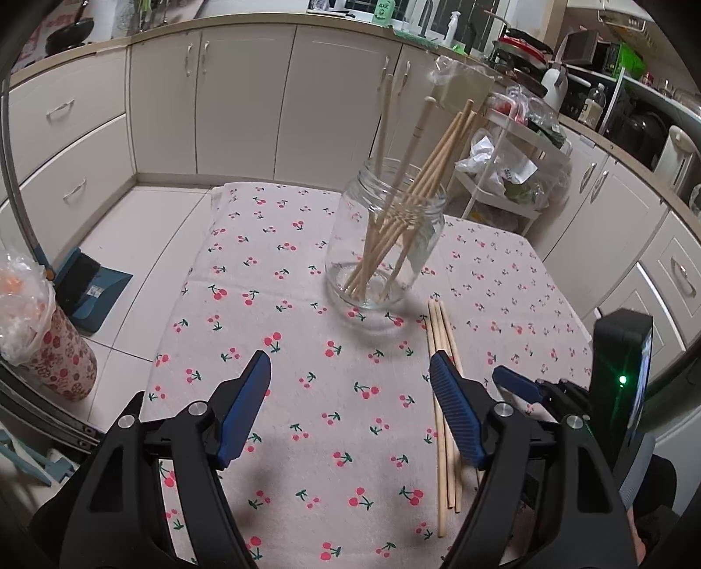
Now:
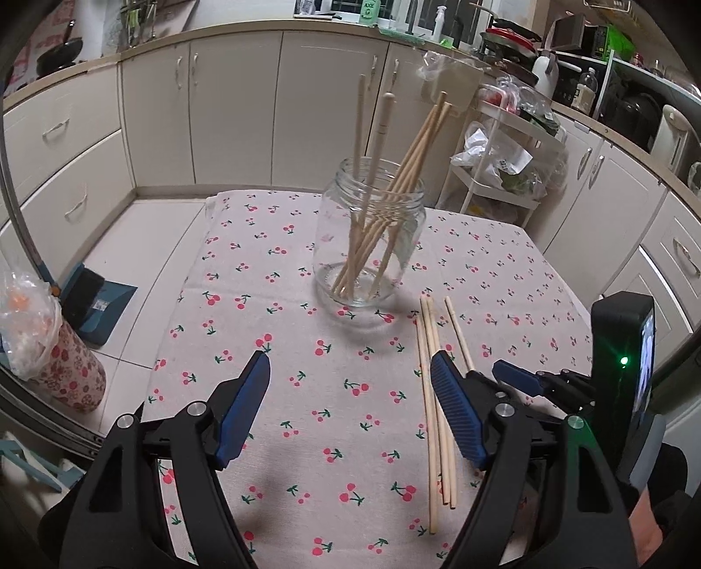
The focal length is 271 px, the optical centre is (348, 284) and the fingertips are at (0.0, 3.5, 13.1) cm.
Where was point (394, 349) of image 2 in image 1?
[403, 353]
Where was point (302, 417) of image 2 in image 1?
[311, 420]
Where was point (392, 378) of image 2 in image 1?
[401, 382]
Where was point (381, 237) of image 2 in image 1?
[397, 239]
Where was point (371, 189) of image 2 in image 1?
[395, 191]
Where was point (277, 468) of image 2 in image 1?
[286, 472]
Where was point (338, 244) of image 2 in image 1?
[350, 243]
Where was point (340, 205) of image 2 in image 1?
[358, 204]
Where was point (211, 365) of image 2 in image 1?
[216, 363]
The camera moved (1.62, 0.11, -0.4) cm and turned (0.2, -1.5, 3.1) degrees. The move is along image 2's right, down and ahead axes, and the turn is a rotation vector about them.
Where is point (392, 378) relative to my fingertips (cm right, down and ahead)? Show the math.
Match in image 1: (401, 382)
Lens distortion: small
With the camera's turn undone = (401, 382) rotated by (-0.2, 1.5, -3.1) degrees = (414, 380)
Shift in x = 414 - 392 = 22 px
Pixels from centre = 414 - 348 = 66 px
Depth = (focal length * move right - pixels from centre * move ahead) / shift = (271 * 1.62 - 66 * (-0.4)) / 22 = (439.02 - (-26.4)) / 22 = 465.42 / 22 = 21.2 cm
Right of the camera ≈ 3.6 cm
Down from the camera ≈ 7.7 cm
From the fingertips = (right, down, depth) - fingertips = (3.6, 7.7, 21.2) - (0.0, 3.5, 13.1) = (3.6, 4.2, 8.1) cm
Between the fingers? no
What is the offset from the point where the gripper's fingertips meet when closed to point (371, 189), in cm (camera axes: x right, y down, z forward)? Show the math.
Match in image 1: (395, 191)
Lens distortion: small
With the camera's turn undone = (395, 191) rotated by (-0.2, 1.5, -3.1) degrees = (397, 189)
Shift in x = 397 - 371 = 26 px
Pixels from centre = 397 - 348 = 49 px
Depth = (focal length * move right - pixels from centre * move ahead) / shift = (271 * 1.62 - 49 * (-0.4)) / 26 = (439.02 - (-19.6)) / 26 = 458.62 / 26 = 17.6 cm
Right of the camera ≈ 1.6 cm
Down from the camera ≈ -6.6 cm
From the fingertips = (right, down, depth) - fingertips = (1.6, -6.6, 17.6) - (0.0, 3.5, 13.1) = (1.6, -10.1, 4.5) cm
Between the fingers? no
